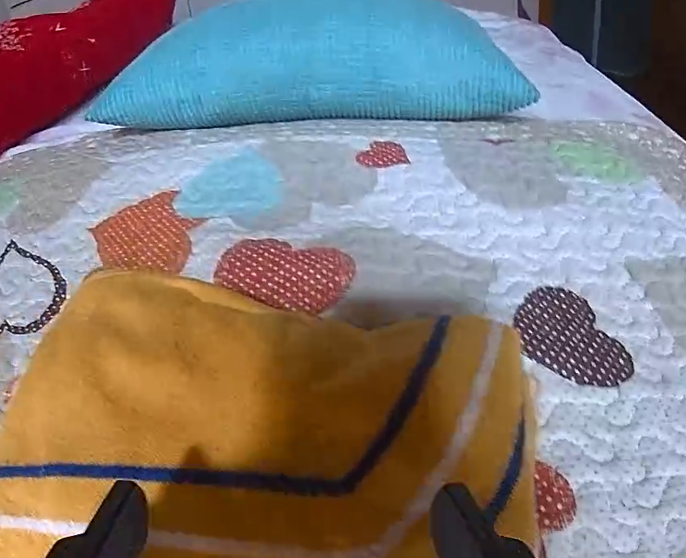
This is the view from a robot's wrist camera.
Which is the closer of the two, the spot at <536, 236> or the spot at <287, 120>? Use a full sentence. In the depth comparison of the spot at <536, 236> and the spot at <287, 120>, the closer one is the spot at <536, 236>.
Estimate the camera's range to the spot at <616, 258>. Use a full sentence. Measured from the camera, the spot at <616, 258> is 29.9 cm away.
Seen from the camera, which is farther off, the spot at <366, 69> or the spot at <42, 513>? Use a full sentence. Between the spot at <366, 69> and the spot at <42, 513>, the greater distance from the camera belongs to the spot at <366, 69>.
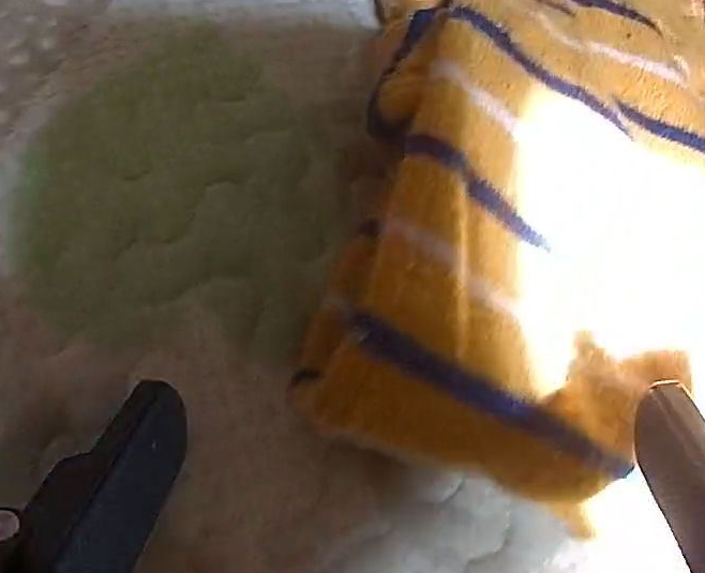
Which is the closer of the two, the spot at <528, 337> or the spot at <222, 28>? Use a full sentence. In the depth comparison of the spot at <528, 337> and the spot at <222, 28>, the closer one is the spot at <528, 337>.
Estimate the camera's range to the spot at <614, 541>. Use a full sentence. Measured from the camera, the spot at <614, 541> is 15.7 cm away.
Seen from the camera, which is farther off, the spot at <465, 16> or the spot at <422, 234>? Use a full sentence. Between the spot at <465, 16> and the spot at <422, 234>, the greater distance from the camera belongs to the spot at <465, 16>.
